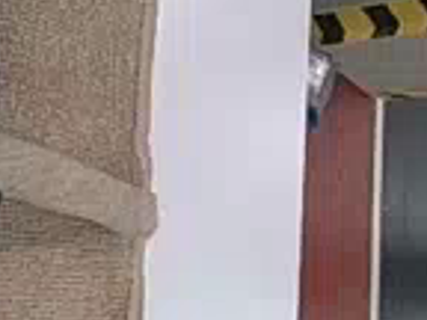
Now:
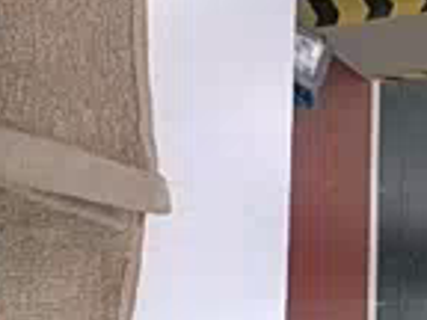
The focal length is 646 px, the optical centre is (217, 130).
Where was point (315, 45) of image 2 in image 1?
[321, 63]
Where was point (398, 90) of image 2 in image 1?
[404, 107]
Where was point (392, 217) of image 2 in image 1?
[397, 235]
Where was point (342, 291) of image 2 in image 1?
[344, 311]
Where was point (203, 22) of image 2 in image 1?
[217, 61]
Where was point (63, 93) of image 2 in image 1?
[71, 147]
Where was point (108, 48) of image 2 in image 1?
[119, 97]
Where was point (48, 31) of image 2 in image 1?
[57, 81]
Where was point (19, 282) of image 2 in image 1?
out of view
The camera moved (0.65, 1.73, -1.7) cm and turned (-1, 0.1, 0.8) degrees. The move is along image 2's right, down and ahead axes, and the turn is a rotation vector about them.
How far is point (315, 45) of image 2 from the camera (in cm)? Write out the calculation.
In image 1: (321, 63)
Lens distortion: small
With the camera's turn undone = (321, 63) rotated by (1, -0.1, -0.8) degrees = (319, 50)
Shift in y = 50 - 45 = 5 px, too small to triangulate
Estimated depth ≈ 210.1 cm
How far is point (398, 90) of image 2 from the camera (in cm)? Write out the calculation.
In image 1: (404, 107)
Lens distortion: small
With the camera's turn undone = (404, 107) rotated by (1, -0.1, -0.8) degrees = (403, 93)
Shift in x = 403 - 398 = 5 px, too small to triangulate
Estimated depth ≈ 344.5 cm
